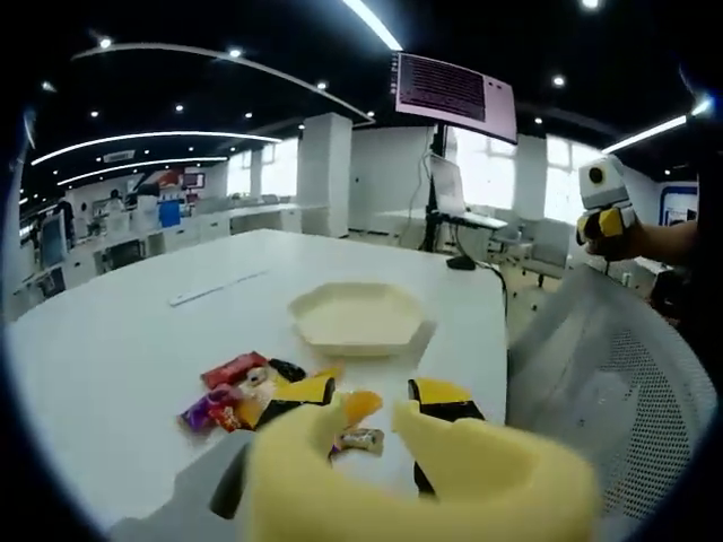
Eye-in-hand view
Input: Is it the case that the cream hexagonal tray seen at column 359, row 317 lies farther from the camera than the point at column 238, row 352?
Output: Yes
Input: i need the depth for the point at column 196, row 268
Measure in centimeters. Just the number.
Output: 57.2
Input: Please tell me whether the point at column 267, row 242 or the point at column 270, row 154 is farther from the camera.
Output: point at column 270, row 154
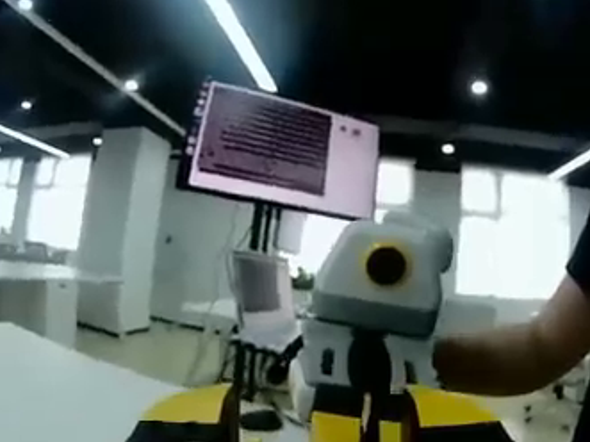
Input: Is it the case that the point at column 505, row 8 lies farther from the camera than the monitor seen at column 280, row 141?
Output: Yes
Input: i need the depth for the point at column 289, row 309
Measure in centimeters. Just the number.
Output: 121.1
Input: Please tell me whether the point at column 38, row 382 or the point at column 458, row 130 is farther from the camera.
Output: point at column 458, row 130
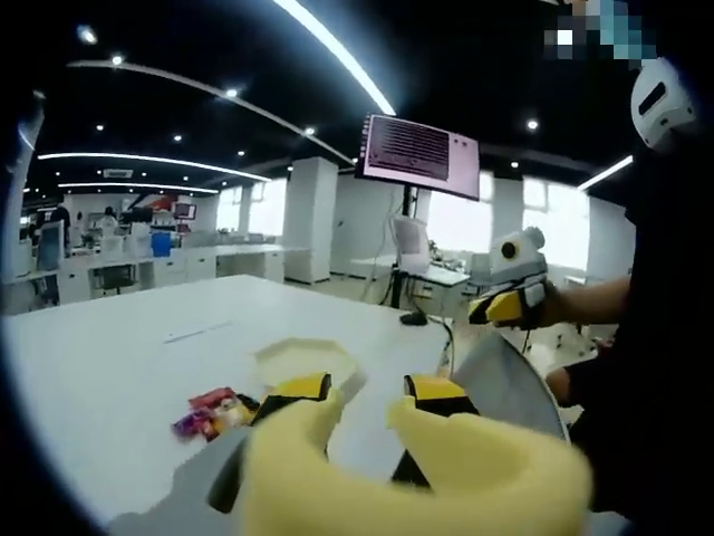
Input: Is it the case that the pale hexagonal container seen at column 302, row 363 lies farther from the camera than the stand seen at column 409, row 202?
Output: No
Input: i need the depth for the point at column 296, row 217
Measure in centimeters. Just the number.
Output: 438.8
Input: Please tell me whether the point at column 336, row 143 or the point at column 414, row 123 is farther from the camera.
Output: point at column 336, row 143
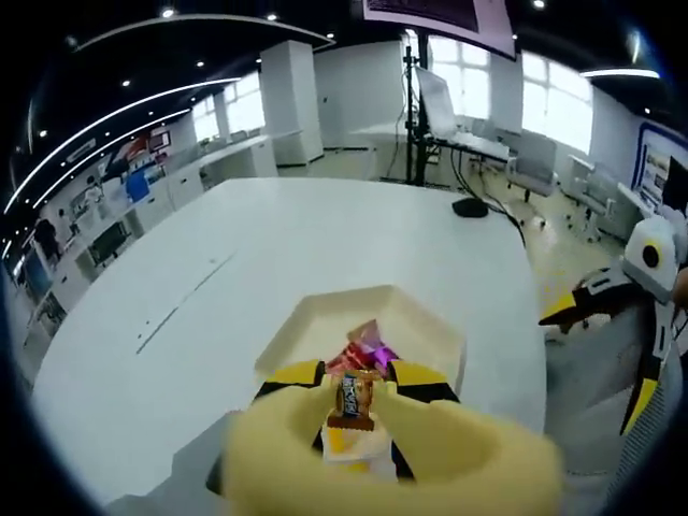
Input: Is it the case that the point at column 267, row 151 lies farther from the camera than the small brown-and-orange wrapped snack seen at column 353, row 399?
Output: Yes
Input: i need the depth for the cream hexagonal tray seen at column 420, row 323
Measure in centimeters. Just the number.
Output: 25.2
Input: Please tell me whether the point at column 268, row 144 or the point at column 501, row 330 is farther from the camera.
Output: point at column 268, row 144
